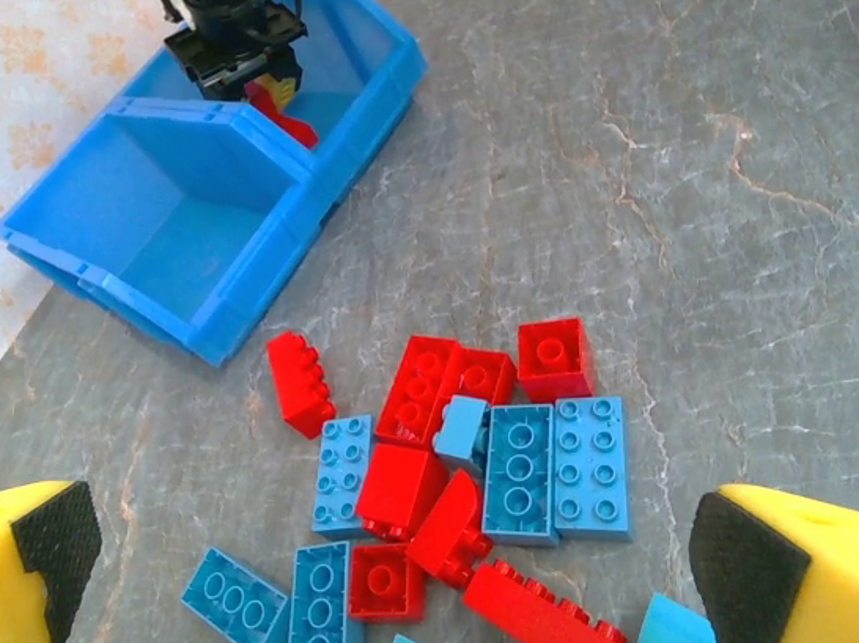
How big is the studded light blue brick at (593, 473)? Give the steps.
Actual size: about 6.3 cm
Endpoints: (593, 398), (593, 536)
Apparent size = 536 - 398 = 138 px
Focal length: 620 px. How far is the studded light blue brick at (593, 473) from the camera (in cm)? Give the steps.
Depth = focal length * actual size / apparent size = 620 * 6.3 / 138 = 28.3 cm
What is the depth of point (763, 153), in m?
0.365
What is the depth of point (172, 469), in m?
0.424
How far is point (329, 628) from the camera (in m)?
0.293
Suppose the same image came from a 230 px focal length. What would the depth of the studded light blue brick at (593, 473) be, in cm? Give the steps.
Depth = focal length * actual size / apparent size = 230 * 6.3 / 138 = 10.5 cm
